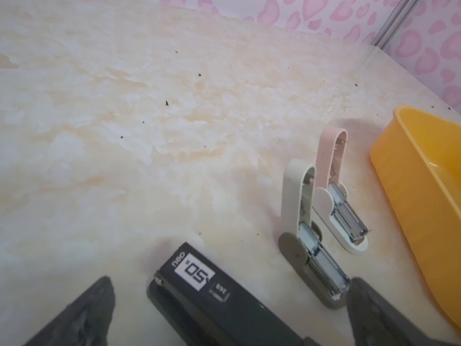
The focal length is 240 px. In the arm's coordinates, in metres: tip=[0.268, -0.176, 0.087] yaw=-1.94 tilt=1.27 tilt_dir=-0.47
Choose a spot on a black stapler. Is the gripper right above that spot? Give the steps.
Black stapler: at (209, 296)
Spot straight below the gripper: (198, 323)
Offset right in the image ~ 0.004 m
Offset up in the image ~ 0.010 m
Image right, in the arm's axes = (cos(yaw), sin(yaw)) = (cos(-1.94), sin(-1.94)) = (-0.361, -0.933)
Image up, in the arm's axes = (-sin(yaw), cos(yaw)) = (0.933, -0.361)
Move = offset right * image right + offset up * image up = 0.004 * (-0.361, -0.933) + 0.010 * (0.933, -0.361) = (0.008, -0.007) m
New position = tip + move = (0.268, -0.176) + (0.008, -0.007) = (0.276, -0.183) m
Distance to move = sqrt(0.008**2 + (-0.007)**2) = 0.011 m
Lined up (within 0.02 m)? 0.011 < 0.02, so yes
